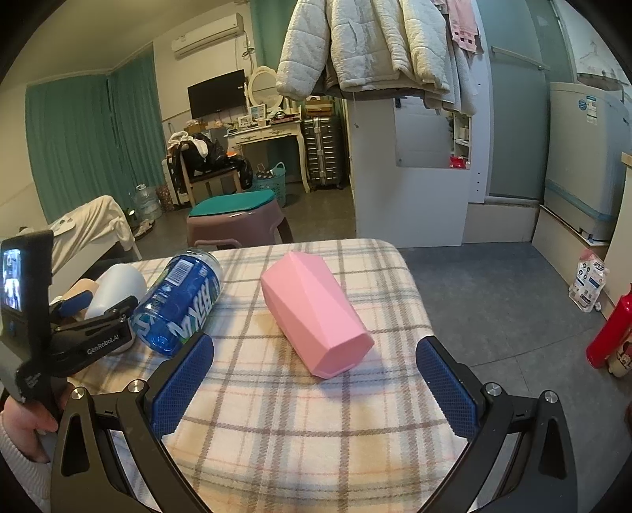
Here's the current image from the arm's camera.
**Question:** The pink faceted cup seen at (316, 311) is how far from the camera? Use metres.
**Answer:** Approximately 0.168 meters.

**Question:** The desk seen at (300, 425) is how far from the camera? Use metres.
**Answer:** Approximately 0.144 meters.

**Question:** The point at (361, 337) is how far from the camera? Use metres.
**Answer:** Approximately 0.157 meters.

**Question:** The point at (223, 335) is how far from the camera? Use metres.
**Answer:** Approximately 0.225 meters.

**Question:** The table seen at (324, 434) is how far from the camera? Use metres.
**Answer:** Approximately 0.136 meters.

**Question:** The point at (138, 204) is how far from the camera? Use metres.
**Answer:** Approximately 2.205 meters.

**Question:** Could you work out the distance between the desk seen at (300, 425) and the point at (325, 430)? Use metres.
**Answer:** Roughly 0.019 meters in a straight line.

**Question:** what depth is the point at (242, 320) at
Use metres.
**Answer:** 0.240 meters or so.

